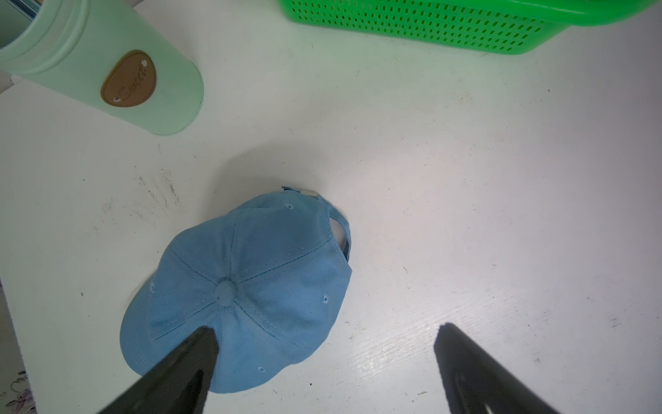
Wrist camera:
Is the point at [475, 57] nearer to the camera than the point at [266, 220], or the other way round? point at [266, 220]
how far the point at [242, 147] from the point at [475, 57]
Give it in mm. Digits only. 295
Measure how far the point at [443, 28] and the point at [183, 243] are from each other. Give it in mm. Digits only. 307
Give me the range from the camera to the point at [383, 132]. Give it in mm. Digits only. 275
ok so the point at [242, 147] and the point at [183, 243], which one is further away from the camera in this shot point at [242, 147]
